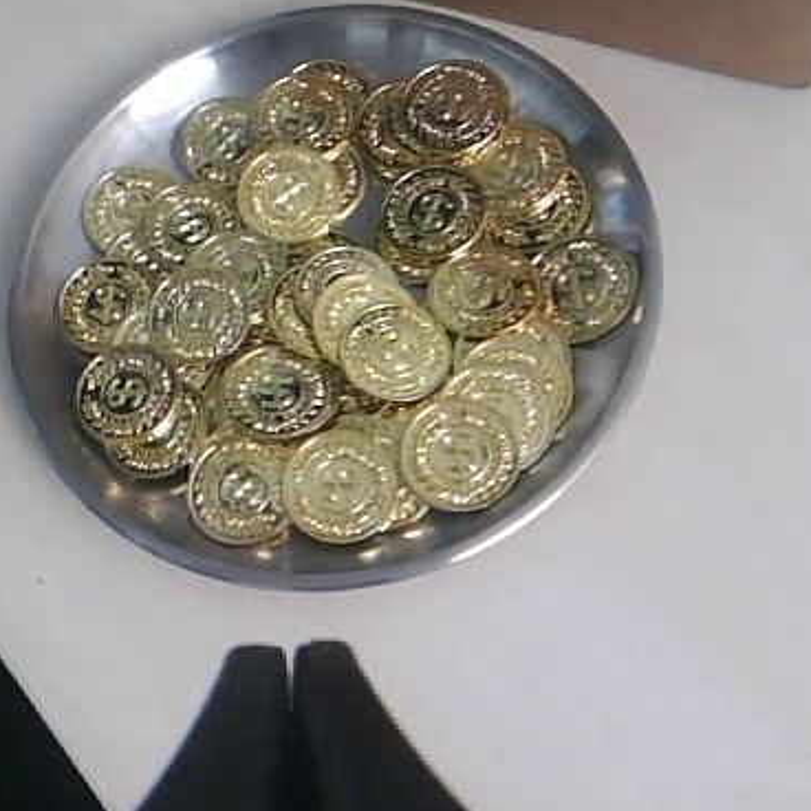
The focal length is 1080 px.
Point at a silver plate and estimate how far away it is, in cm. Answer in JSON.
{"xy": [56, 399], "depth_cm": 34.8}
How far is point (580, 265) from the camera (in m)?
0.333
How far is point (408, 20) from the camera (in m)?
0.371
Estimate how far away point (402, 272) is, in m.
0.350
